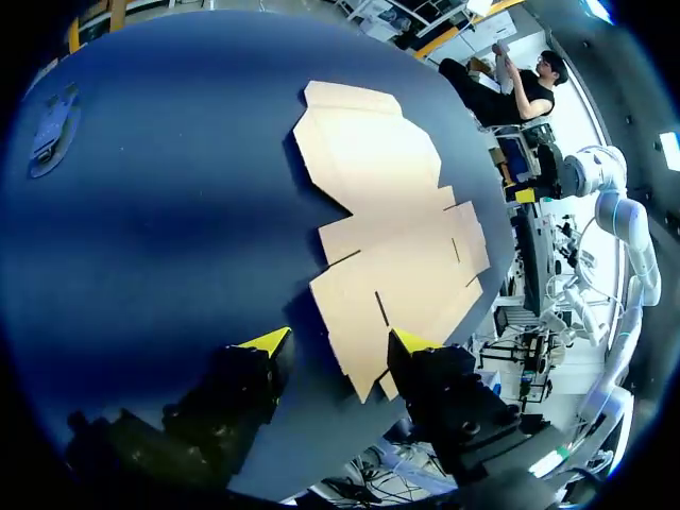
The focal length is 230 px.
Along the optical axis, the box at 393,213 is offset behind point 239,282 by 10.3 centimeters.
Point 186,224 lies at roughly 14.5 centimeters from the camera.
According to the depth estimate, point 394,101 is 31.5 centimeters from the camera.
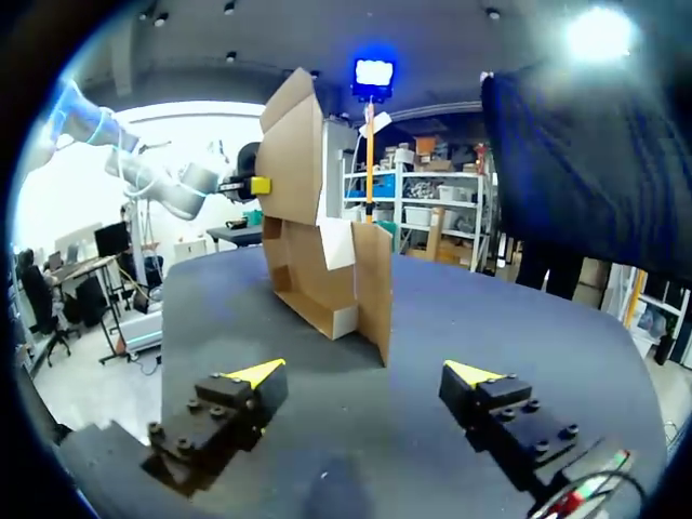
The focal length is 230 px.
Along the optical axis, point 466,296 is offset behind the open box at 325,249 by 18.9 centimeters.
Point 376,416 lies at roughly 15.6 centimeters from the camera.
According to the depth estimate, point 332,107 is 306.5 centimeters from the camera.
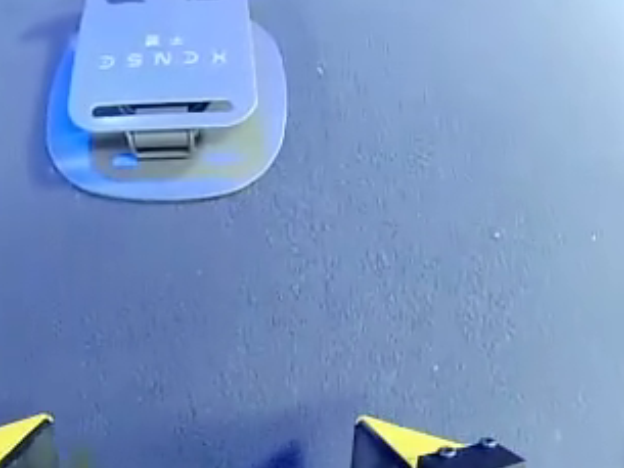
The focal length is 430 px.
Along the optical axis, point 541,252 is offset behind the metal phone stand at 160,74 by 3.8 centimeters.
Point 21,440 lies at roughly 7.3 centimeters from the camera.
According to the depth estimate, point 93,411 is 10.6 centimeters from the camera.
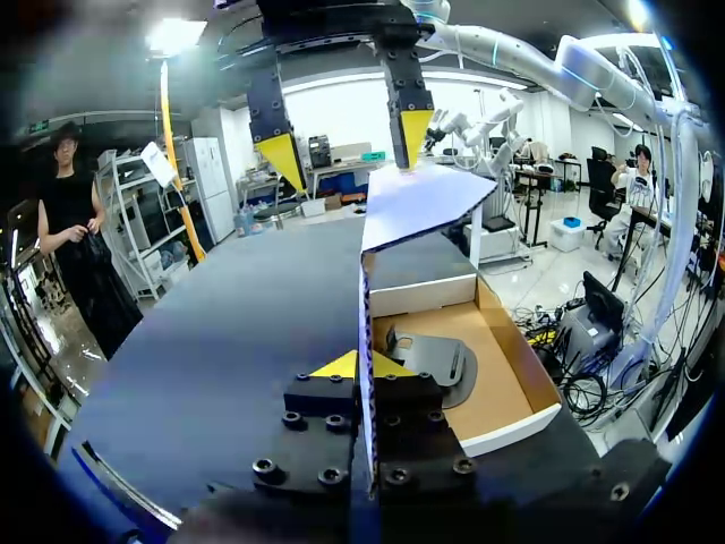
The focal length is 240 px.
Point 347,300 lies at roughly 33.7 centimeters from the camera.
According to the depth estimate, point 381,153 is 409.2 centimeters from the camera.
